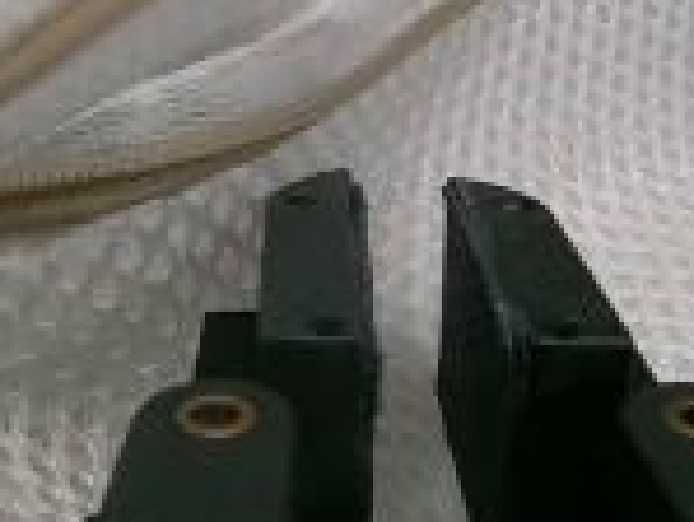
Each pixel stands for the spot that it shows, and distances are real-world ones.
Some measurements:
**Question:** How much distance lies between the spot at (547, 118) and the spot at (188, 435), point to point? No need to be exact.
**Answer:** About 76 mm

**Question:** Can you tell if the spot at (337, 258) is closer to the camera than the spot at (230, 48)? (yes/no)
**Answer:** Yes

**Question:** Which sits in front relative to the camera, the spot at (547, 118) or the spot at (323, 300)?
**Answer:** The spot at (323, 300)

